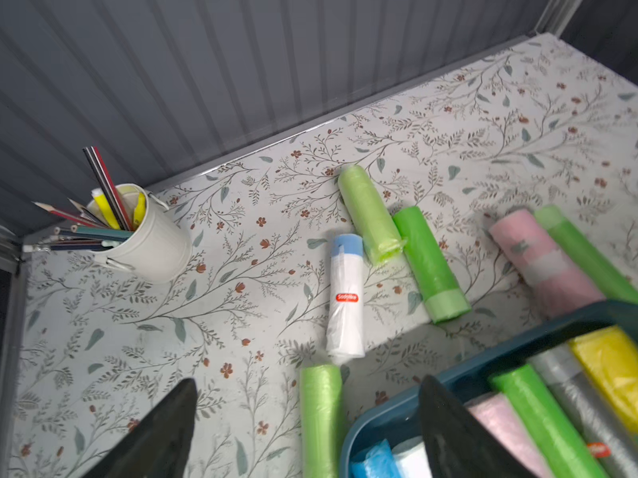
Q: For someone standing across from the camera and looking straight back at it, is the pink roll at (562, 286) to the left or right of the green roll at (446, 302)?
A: Left
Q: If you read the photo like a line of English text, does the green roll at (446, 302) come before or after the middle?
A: After
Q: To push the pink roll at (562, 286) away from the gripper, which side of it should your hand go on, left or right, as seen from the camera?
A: Left
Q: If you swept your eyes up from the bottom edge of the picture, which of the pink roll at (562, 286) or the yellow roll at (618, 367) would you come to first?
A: The yellow roll
